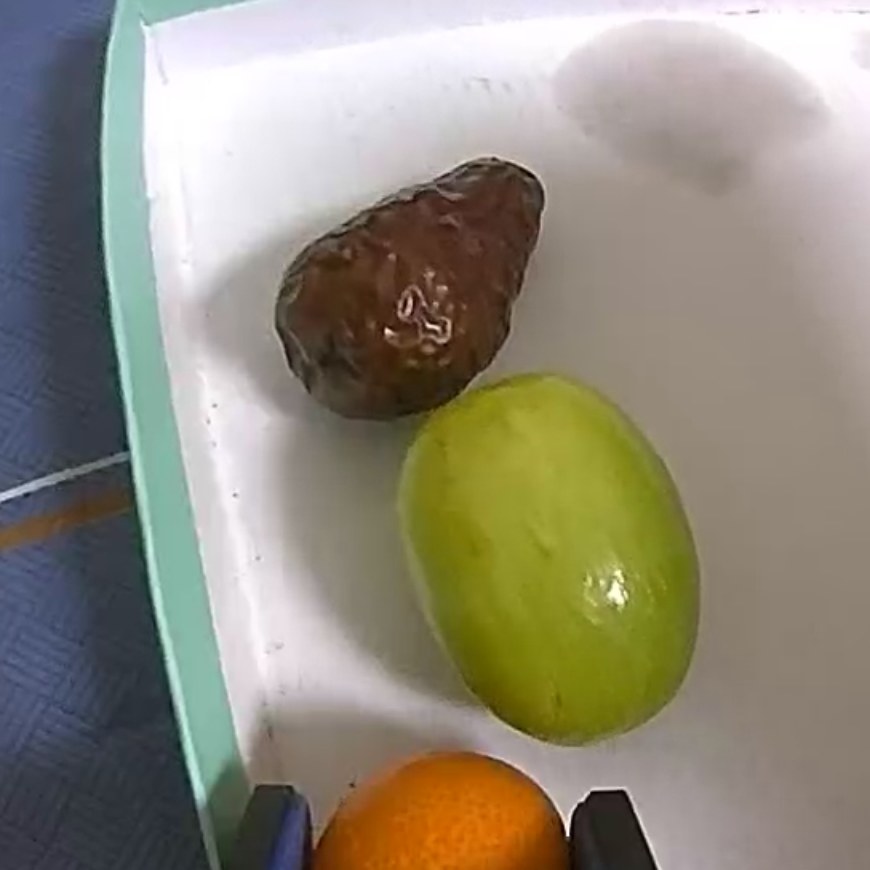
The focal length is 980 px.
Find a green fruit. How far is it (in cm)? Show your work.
Pixel: (549, 544)
Edge pixels: (496, 381), (608, 736)
Size in pixels = √((608 − 496)² + (736 − 381)²) = 372 px
True size ≈ 4.9 cm
Depth = focal length × true size / size in pixels = 980 × 4.9 / 372 = 12.9 cm
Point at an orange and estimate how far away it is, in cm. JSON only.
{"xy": [442, 869], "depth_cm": 10.4}
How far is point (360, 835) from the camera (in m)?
0.108
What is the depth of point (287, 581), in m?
0.154
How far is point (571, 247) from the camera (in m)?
0.174
